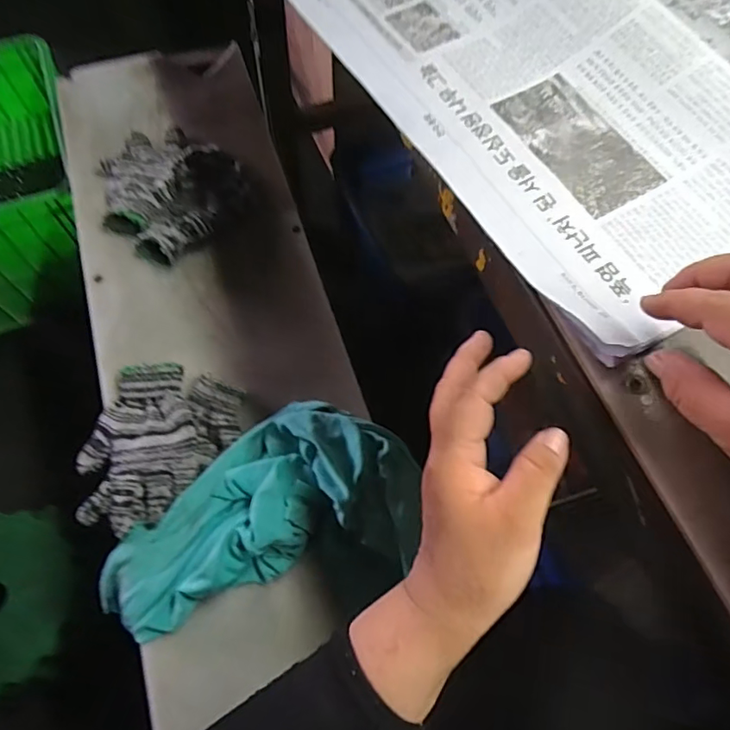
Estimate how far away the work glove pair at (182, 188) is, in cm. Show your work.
Endpoints: (137, 254), (235, 157)
Real size ≈ 19.5 cm
Size in the image = √((235 - 137)² + (254 - 157)²) = 138 px
Focal length ≈ 540 px
Distance = focal length × real size / size in the image = 540 × 19.5 / 138 = 76.3 cm
